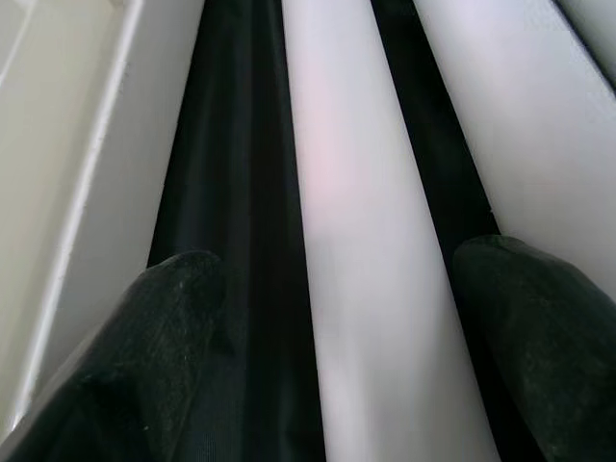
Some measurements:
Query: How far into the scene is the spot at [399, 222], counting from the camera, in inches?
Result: 3.9
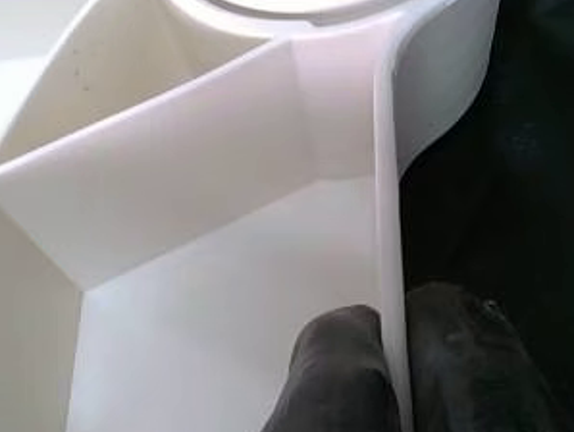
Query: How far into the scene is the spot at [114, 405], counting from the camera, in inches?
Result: 5.4
